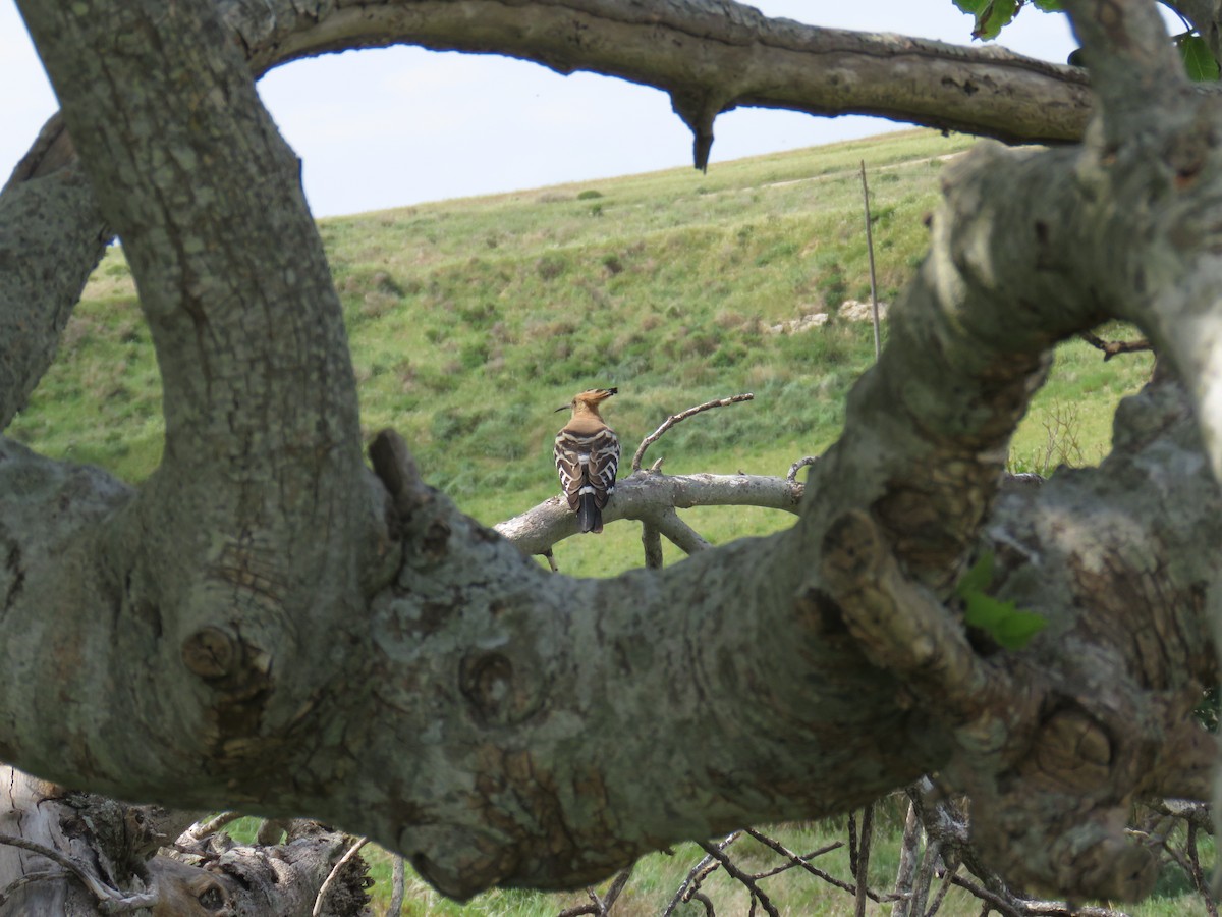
the green leaf @ [995, 609] depth (from camera): 1.41 m
the knot in wood @ [1074, 751] → the green leaf @ [995, 609] length: 0.12 m
camera depth of the knot in wood @ [1074, 751]: 1.39 m
depth of the spot at [102, 771]: 1.54 m
